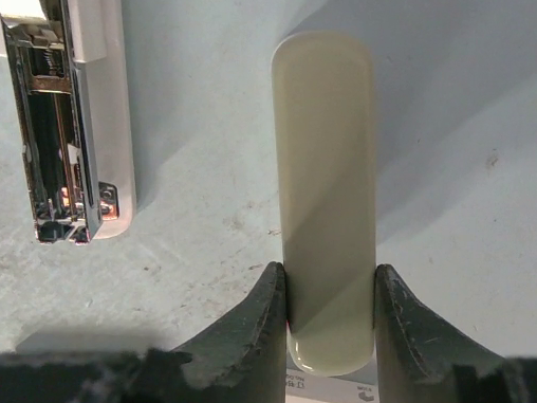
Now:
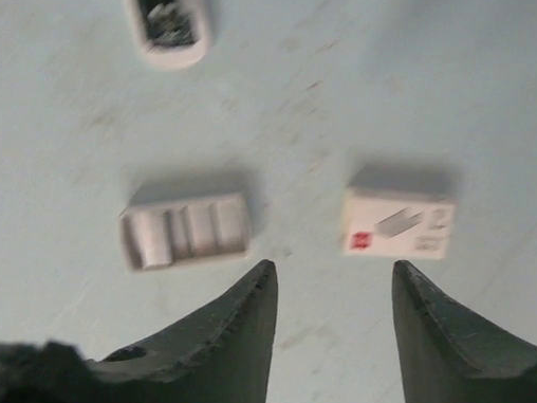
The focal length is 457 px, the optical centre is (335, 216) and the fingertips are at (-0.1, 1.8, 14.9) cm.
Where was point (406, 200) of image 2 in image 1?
[329, 401]
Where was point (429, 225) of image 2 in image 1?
out of view
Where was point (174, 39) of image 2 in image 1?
[78, 228]
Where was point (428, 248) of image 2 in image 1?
out of view
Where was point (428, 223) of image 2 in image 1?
out of view
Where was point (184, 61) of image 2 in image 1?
[98, 236]
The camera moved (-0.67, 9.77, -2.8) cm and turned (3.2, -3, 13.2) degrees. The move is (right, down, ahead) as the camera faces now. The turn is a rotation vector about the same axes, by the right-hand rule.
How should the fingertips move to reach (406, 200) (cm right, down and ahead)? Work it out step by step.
In image 1: (329, 401)
Lens distortion: small
Without the rotation = (329, 401) rotated by (-3.2, 3, -13.2) degrees = (399, 425)
Parallax in y = 425 - 200 = 225 px
Pixels from centre = 425 - 216 = 209 px
Depth = (focal length * move down - pixels from centre * move ahead) / parallax = (457 * 9.77 - 209 * (-2.8)) / 225 = (4464.89 - (-585.2)) / 225 = 5050.09 / 225 = 22.4 cm
Right of the camera = (x - centre x) * depth / focal length = (406 - 335) * 22.4 / 457 = 3.5 cm
Down from the camera = (y - centre y) * depth / focal length = (200 - 216) * 22.4 / 457 = -0.8 cm
Offset = (right, down, depth) - fingertips = (3.5, -0.8, 22.4) - (-0.1, 1.8, 14.9) = (3.6, -2.6, 7.5) cm
Between the fingers? no
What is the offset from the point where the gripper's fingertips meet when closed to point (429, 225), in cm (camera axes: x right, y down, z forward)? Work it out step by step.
In image 1: out of view, so can't triangulate
Depth ~ 23.0 cm
Right of the camera = (x - centre x) * depth / focal length = (429 - 335) * 23.0 / 457 = 4.7 cm
Down from the camera = (y - centre y) * depth / focal length = (225 - 216) * 23.0 / 457 = 0.5 cm
Offset = (right, down, depth) - fingertips = (4.7, 0.5, 23.0) - (-0.1, 1.8, 14.9) = (4.8, -1.3, 8.1) cm
Between the fingers? no
